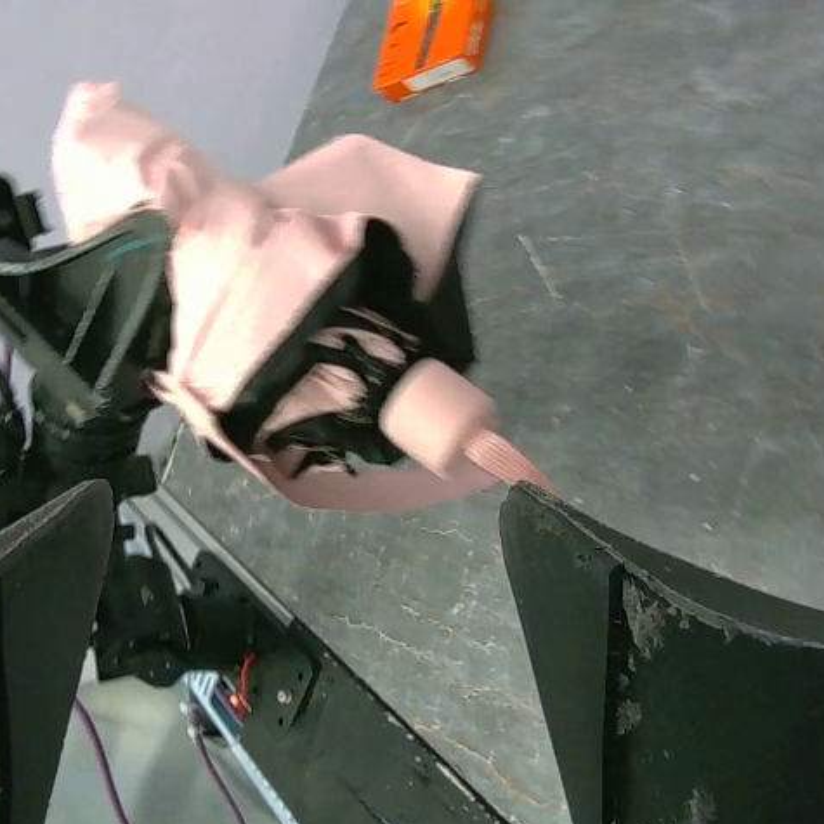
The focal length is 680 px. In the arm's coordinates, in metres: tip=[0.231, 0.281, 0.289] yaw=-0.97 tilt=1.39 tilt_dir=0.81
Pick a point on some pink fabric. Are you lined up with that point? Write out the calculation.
Pink fabric: pixel (257, 250)
Where the gripper would land if lowered vertically: (746, 605)
Offset right in the image ≈ -0.035 m
Offset up in the image ≈ 0.093 m
Image right, in the arm's axes = (cos(yaw), sin(yaw)) = (cos(-0.97), sin(-0.97)) = (0.565, -0.825)
Image up, in the arm's axes = (-sin(yaw), cos(yaw)) = (0.825, 0.565)
Move = offset right * image right + offset up * image up = -0.035 * (0.565, -0.825) + 0.093 * (0.825, 0.565) = (0.057, 0.081) m
Target = tip + move = (0.231, 0.281) + (0.057, 0.081) = (0.288, 0.362) m
Distance to move = sqrt(0.057^2 + 0.081^2) = 0.099 m
Lined up (within 0.02 m)? 0.099 >= 0.02, so no
